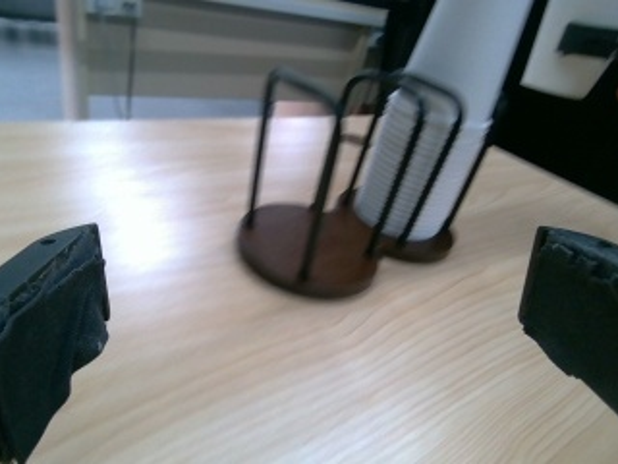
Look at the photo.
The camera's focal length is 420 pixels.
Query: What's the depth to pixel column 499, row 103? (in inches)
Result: About 13.1 inches
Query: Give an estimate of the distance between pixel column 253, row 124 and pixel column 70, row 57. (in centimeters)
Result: About 132.6 centimeters
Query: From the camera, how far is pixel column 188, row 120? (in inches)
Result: About 19.5 inches
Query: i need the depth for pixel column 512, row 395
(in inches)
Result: About 10.0 inches
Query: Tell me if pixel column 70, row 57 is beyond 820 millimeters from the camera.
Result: Yep
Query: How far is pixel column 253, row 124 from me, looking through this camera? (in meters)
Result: About 0.539 meters
